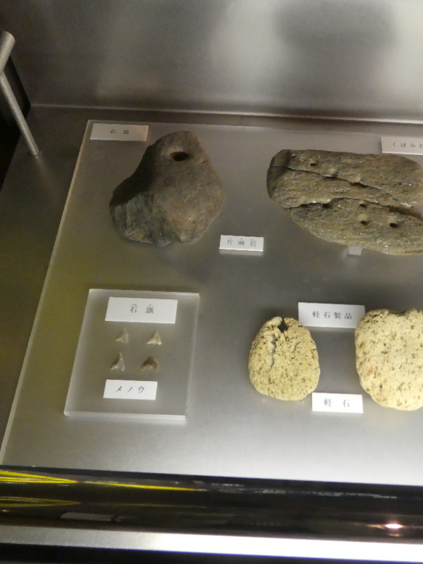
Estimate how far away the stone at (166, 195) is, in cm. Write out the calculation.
Edge pixels: (167, 134), (167, 245)
Real size ≈ 14.4 cm
Apparent size = 245 - 134 = 111 px
Focal length ≈ 520 px
Depth = focal length · real size / apparent size = 520 · 14.4 / 111 = 67.5 cm
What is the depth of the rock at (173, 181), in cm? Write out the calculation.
Edge pixels: (167, 134), (167, 245)
Real size ≈ 14.3 cm
Apparent size = 245 - 134 = 111 px
Depth = focal length · real size / apparent size = 520 · 14.3 / 111 = 67.0 cm
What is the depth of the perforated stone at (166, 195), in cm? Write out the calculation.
Edge pixels: (166, 135), (166, 245)
Real size ≈ 14.3 cm
Apparent size = 245 - 135 = 110 px
Depth = focal length · real size / apparent size = 520 · 14.3 / 110 = 67.6 cm
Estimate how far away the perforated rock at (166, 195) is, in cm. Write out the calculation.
Edge pixels: (166, 134), (166, 245)
Real size ≈ 14.4 cm
Apparent size = 245 - 134 = 111 px
Depth = focal length · real size / apparent size = 520 · 14.4 / 111 = 67.5 cm
